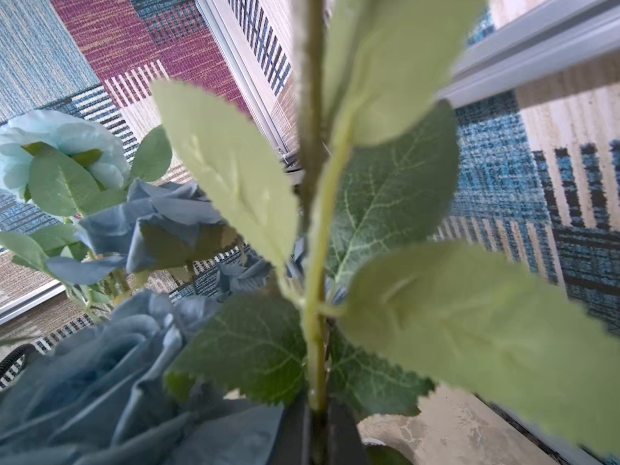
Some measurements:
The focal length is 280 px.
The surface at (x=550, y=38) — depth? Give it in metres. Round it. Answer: 0.13
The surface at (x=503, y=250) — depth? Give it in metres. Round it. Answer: 0.27
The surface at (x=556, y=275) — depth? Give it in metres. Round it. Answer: 0.23
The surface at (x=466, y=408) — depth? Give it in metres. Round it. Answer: 0.37
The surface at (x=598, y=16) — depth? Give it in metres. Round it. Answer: 0.11
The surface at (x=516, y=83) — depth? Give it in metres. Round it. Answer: 0.15
